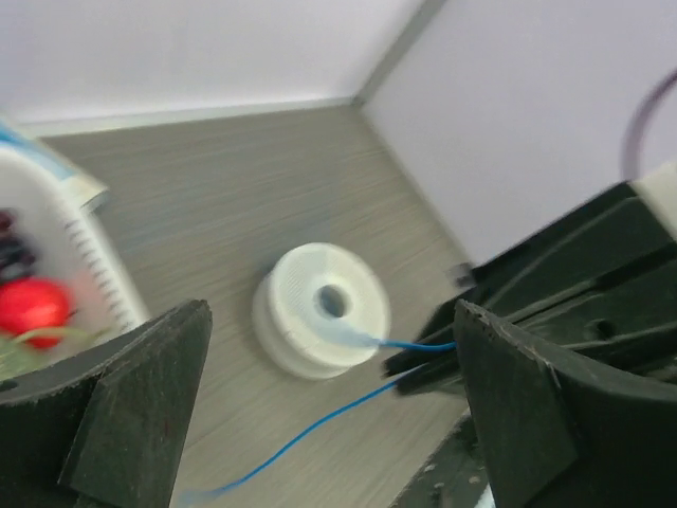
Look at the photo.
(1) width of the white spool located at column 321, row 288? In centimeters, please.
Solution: Roughly 21.5 centimeters.
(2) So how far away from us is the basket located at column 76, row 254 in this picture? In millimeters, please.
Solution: That's 412 millimeters.
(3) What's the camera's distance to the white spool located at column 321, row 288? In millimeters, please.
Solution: 644 millimeters.
